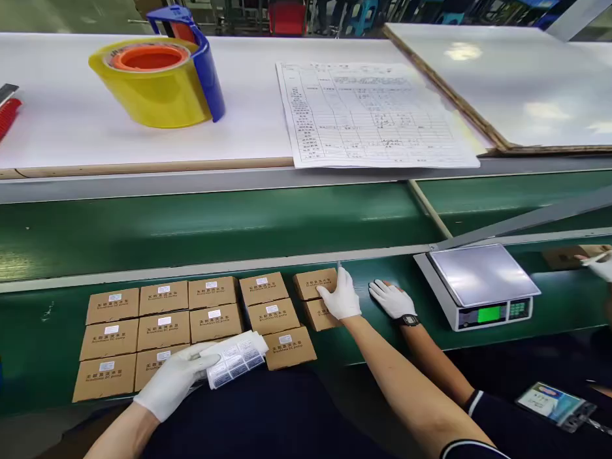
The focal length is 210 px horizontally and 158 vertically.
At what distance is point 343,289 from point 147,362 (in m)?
0.534

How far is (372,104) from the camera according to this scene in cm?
29.1

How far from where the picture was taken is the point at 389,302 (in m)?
0.689

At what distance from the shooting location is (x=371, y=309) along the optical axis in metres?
0.712

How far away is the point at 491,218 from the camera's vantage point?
953 millimetres

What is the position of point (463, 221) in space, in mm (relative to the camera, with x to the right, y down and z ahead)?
(650, -42, 956)

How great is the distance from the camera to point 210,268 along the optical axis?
1.822ft

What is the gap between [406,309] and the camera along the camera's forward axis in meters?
0.687

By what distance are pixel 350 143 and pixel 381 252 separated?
1.913 ft

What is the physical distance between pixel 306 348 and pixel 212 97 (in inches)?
26.24

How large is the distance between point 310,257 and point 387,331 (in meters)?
0.399

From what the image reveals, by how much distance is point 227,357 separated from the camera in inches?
14.25

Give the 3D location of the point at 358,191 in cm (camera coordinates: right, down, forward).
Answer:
(23.6, -23.2, 100.1)

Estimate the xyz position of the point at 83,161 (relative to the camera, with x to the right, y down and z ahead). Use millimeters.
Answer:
(-250, -103, 204)

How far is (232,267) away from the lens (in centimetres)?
56.7

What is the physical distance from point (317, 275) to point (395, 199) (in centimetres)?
64.7

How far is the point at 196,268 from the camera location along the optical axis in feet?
1.809
